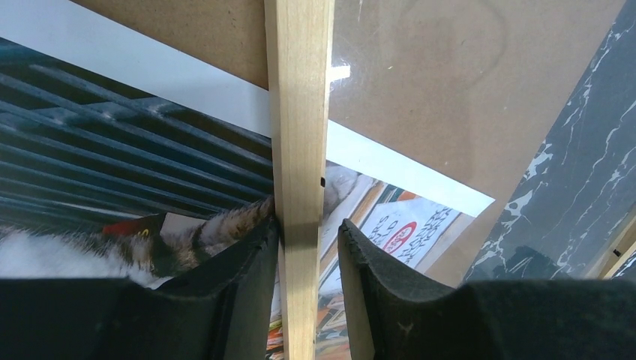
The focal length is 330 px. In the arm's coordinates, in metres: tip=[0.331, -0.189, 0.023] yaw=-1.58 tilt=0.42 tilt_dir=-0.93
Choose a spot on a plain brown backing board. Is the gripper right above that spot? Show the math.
Plain brown backing board: pixel (466, 119)
Spot straight below the gripper: (306, 221)
Gap right in the image ≈ 0.081 m
Gap up in the image ≈ 0.038 m
Image right, in the arm's axes = (cos(yaw), sin(yaw)) = (cos(-1.58), sin(-1.58)) = (-0.009, -1.000)
Image up, in the arm's axes = (-sin(yaw), cos(yaw)) = (1.000, -0.009)
Move = gap right · image right + gap up · image up = 0.081 · (-0.009, -1.000) + 0.038 · (1.000, -0.009) = (0.037, -0.081) m
Target = tip + move = (0.331, -0.189) + (0.037, -0.081) = (0.368, -0.270) m
Length of the move = √(0.037² + (-0.081)²) = 0.089 m
Lined up (within 0.02 m)? 0.089 ≥ 0.02, so no
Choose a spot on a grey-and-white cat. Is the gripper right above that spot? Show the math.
Grey-and-white cat: pixel (71, 254)
Spot straight below the gripper: (306, 221)
Gap right in the image ≈ -0.093 m
Gap up in the image ≈ 0.007 m (measured parallel to the ground, though from here the point appears below the landing spot)
Image right, in the arm's axes = (cos(yaw), sin(yaw)) = (cos(-1.58), sin(-1.58)) = (-0.009, -1.000)
Image up, in the arm's axes = (-sin(yaw), cos(yaw)) = (1.000, -0.009)
Move = gap right · image right + gap up · image up = -0.093 · (-0.009, -1.000) + 0.007 · (1.000, -0.009) = (0.008, 0.093) m
Target = tip + move = (0.331, -0.189) + (0.008, 0.093) = (0.339, -0.096) m
Length of the move = √(0.008² + 0.093²) = 0.093 m
Lined up (within 0.02 m)? 0.093 ≥ 0.02, so no
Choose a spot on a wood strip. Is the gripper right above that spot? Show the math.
Wood strip: pixel (298, 19)
Spot straight below the gripper: (306, 221)
Gap right in the image ≈ -0.004 m
Gap up in the image ≈ 0.085 m
Image right, in the arm's axes = (cos(yaw), sin(yaw)) = (cos(-1.58), sin(-1.58)) = (-0.009, -1.000)
Image up, in the arm's axes = (-sin(yaw), cos(yaw)) = (1.000, -0.009)
Move = gap right · image right + gap up · image up = -0.004 · (-0.009, -1.000) + 0.085 · (1.000, -0.009) = (0.085, 0.003) m
Target = tip + move = (0.331, -0.189) + (0.085, 0.003) = (0.416, -0.186) m
Length of the move = √(0.085² + 0.003²) = 0.085 m
Lined up (within 0.02 m)? 0.085 ≥ 0.02, so no
